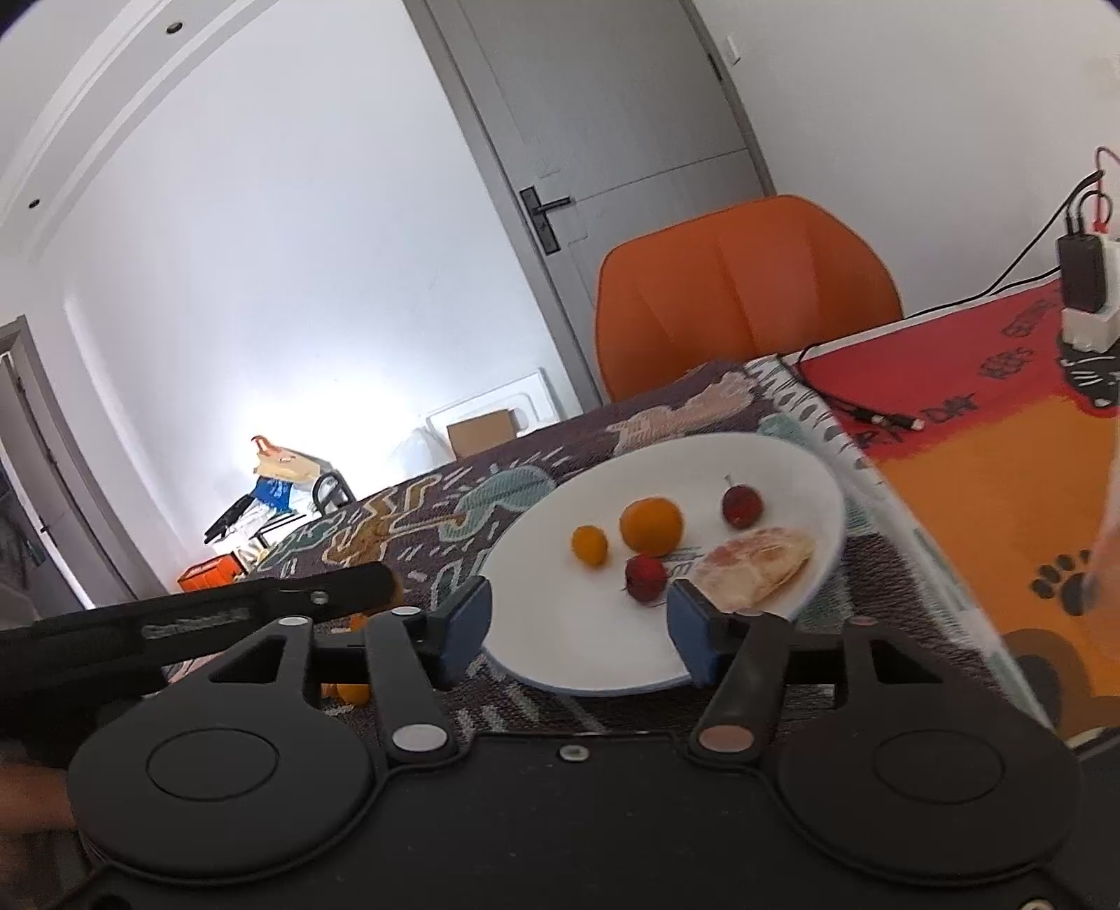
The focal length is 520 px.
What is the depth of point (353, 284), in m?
1.668
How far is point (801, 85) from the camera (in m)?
0.953
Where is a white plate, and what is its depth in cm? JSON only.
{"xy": [565, 630], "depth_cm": 27.8}
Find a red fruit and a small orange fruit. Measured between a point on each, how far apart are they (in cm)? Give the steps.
Red fruit: at (647, 576), depth ≈ 26.8 cm
Small orange fruit: at (651, 526), depth ≈ 29.3 cm
Gap across the image ≈ 2.4 cm
Depth gap = 29.3 − 26.8 = 2.5 cm
Total distance = √(gap across the image² + depth gap²) = √(2.4² + 2.5²) = 3.5 cm
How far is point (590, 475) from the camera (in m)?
0.360
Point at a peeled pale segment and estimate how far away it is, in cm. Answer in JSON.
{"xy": [744, 570], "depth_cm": 23.9}
